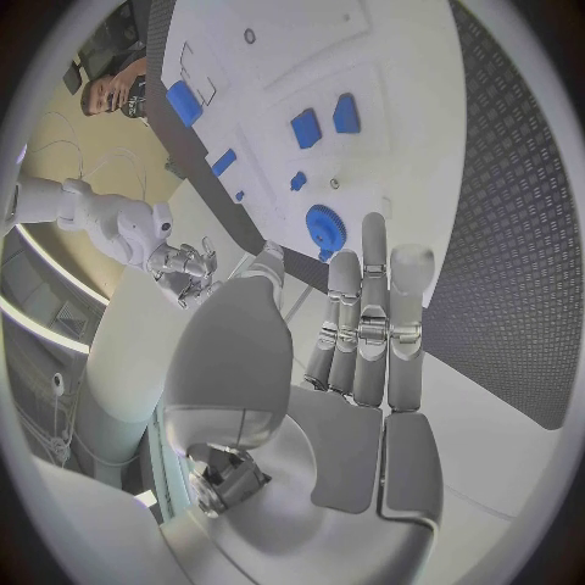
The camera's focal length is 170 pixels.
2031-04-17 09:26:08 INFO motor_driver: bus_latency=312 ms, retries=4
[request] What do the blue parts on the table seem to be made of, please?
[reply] They seem to be made of plastic.
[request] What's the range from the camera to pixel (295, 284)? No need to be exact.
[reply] 139 cm.
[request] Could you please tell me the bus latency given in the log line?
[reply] 312 ms
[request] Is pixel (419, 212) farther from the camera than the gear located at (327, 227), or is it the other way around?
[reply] The gear located at (327, 227).
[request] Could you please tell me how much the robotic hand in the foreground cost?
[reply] I can't tell from a photo.
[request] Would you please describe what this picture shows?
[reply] A fisheye view shows a robotic hand in front of a white table with several blue parts on it, with another robot arm and a person off to the left.
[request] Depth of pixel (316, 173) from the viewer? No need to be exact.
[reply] 16 cm.
